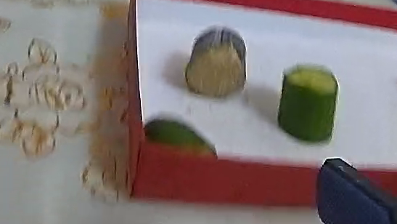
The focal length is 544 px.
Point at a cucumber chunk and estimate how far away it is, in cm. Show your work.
Location: (307, 103)
Edge pixels: (303, 142), (312, 65)
Span in pixels = sqrt((312 - 303)^2 + (142 - 65)^2) = 78 px
Actual span: about 4.4 cm
Distance = focal length * actual span / span in pixels = 544 * 4.4 / 78 = 30.7 cm
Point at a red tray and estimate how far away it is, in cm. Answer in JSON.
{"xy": [395, 147], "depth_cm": 30.9}
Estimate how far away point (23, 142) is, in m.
0.26
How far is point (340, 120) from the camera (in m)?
0.33
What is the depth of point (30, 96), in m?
0.30
